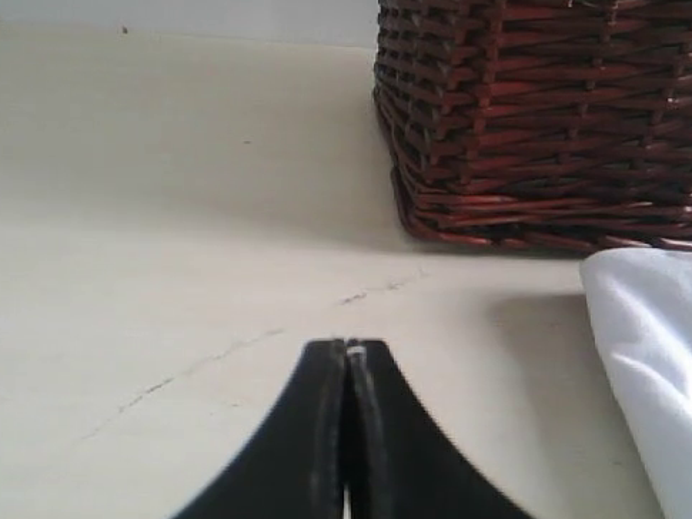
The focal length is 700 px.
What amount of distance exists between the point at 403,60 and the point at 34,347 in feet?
0.882

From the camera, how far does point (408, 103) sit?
0.432 meters

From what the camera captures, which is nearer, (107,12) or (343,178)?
(343,178)

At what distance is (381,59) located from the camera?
20.26 inches

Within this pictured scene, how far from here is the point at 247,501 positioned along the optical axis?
0.073 m

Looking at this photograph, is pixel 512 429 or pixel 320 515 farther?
pixel 512 429

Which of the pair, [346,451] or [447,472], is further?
[346,451]

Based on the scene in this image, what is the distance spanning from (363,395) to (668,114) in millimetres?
326

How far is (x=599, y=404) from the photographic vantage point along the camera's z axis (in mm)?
340

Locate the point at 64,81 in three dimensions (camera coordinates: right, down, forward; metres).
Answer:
(-0.230, -0.146, 0.568)

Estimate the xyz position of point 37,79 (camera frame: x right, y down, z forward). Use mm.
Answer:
(-253, -148, 570)

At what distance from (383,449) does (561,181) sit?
1.098 ft

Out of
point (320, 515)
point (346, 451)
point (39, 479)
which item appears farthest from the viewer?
point (39, 479)

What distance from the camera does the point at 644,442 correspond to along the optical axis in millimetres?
304

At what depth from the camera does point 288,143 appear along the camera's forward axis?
0.512 metres

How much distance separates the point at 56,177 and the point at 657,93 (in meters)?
0.366

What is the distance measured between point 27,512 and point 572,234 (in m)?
0.309

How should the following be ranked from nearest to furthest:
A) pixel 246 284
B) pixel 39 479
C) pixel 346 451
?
pixel 346 451 < pixel 39 479 < pixel 246 284

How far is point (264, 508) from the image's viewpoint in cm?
7.2

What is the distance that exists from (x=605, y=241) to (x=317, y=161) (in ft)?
0.653

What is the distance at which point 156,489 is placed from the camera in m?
0.295

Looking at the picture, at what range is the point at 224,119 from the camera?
53.5 cm

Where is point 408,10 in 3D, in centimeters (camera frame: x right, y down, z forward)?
(3.8, -15.0, 41.4)
